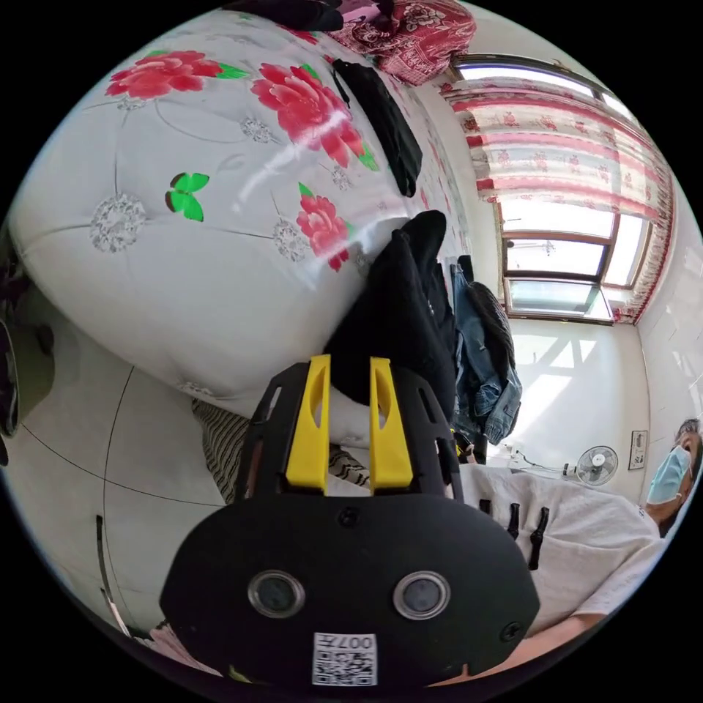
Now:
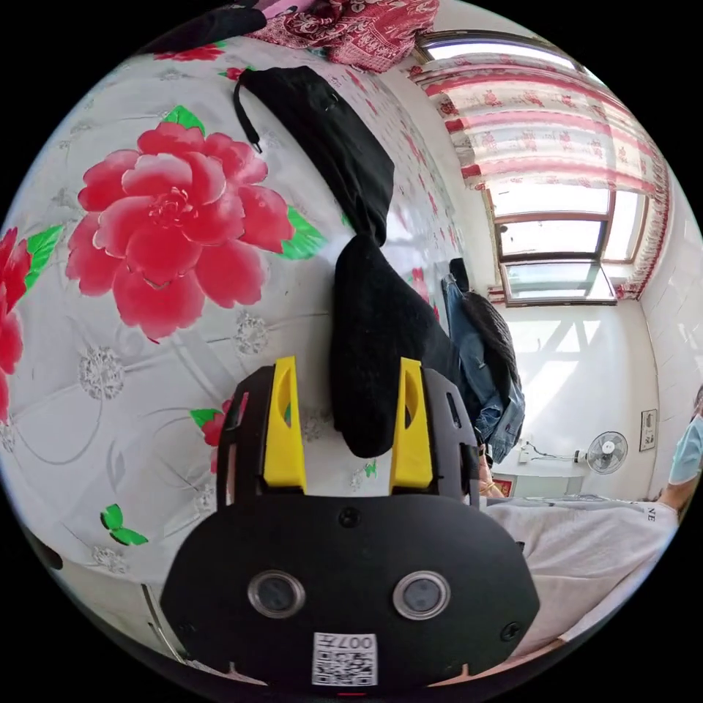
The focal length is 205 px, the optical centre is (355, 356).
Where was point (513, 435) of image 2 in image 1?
[510, 417]
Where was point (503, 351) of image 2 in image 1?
[503, 336]
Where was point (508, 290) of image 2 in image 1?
[509, 303]
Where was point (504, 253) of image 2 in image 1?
[509, 268]
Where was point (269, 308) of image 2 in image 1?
[351, 177]
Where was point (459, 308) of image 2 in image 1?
[464, 295]
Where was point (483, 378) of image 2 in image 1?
[483, 360]
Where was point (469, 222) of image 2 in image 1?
[478, 233]
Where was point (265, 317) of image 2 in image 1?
[348, 179]
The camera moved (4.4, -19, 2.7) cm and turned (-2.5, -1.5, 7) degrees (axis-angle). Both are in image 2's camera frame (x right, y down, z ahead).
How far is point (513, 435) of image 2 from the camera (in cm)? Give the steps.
Same point in image 1: (510, 417)
Lens distortion: too large to triangulate
Estimated depth: about 68.5 cm
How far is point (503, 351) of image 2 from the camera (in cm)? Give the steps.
Same point in image 1: (503, 336)
Lens distortion: too large to triangulate
Estimated depth: about 76.1 cm
